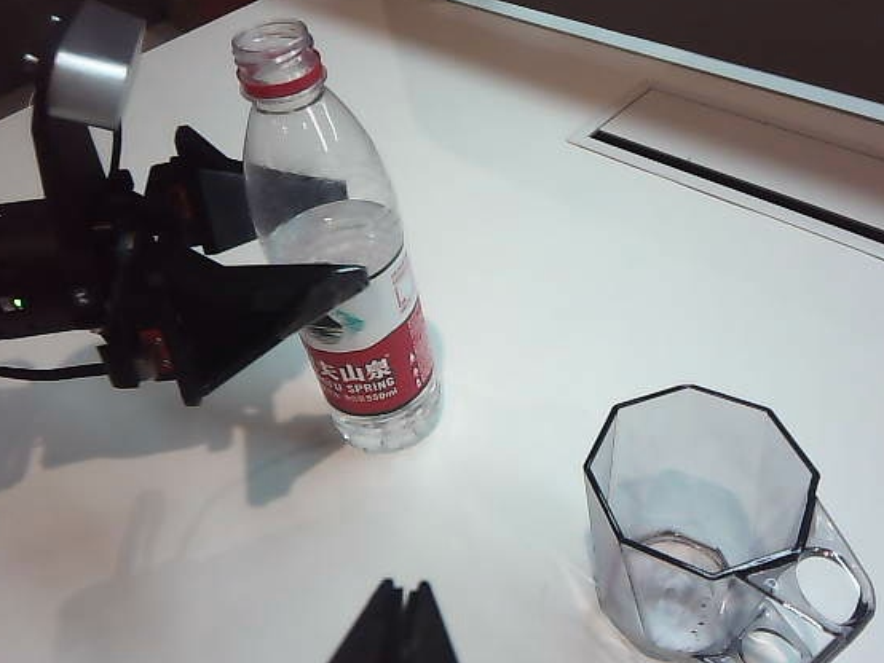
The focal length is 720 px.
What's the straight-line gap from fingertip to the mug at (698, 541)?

approximately 29.1 centimeters

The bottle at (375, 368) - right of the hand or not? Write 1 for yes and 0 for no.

0

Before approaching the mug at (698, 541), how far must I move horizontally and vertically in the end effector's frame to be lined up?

11.3 centimeters right, then 19.1 centimeters down

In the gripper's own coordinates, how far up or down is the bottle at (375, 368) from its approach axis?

11.6 centimeters down

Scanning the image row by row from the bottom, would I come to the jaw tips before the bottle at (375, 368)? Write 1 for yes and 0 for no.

1

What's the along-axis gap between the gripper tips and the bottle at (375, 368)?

approximately 22.4 centimeters

